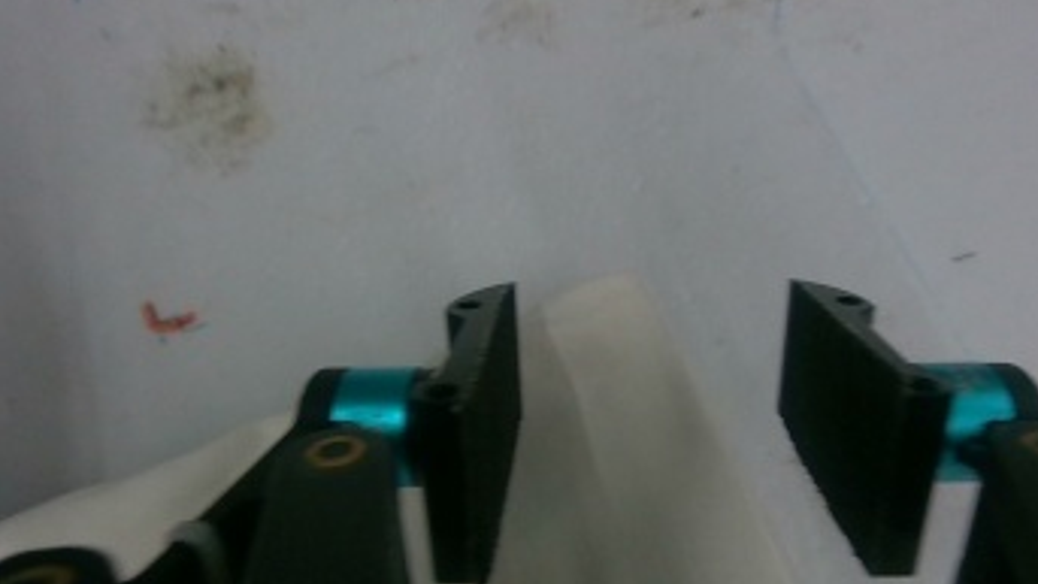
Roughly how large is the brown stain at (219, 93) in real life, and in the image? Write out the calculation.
Physical size ≈ 2.6 cm
Opposite edges: (177, 145), (249, 59)
Size in pixels = √((249 − 177)² + (145 − 59)²) = 112 px
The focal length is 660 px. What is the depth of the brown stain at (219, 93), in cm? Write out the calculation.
Distance = focal length × physical size / size in pixels = 660 × 2.6 / 112 = 15.3 cm
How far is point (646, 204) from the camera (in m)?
0.147
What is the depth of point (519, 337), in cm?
13.0
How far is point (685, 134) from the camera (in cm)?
15.3
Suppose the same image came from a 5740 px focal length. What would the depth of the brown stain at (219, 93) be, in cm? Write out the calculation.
Distance = focal length × physical size / size in pixels = 5740 × 2.6 / 112 = 133.2 cm
